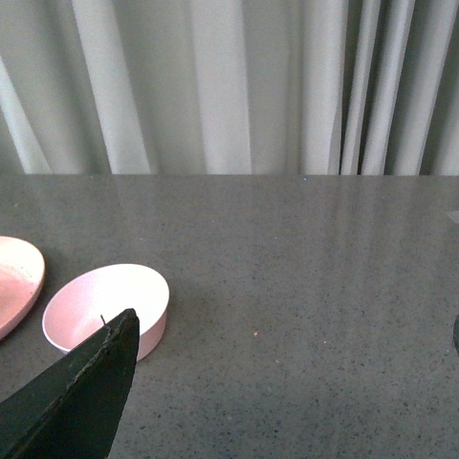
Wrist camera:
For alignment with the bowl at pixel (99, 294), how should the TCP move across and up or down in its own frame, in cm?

19.1 cm left, 19.7 cm down

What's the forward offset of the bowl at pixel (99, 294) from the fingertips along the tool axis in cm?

25.3 cm

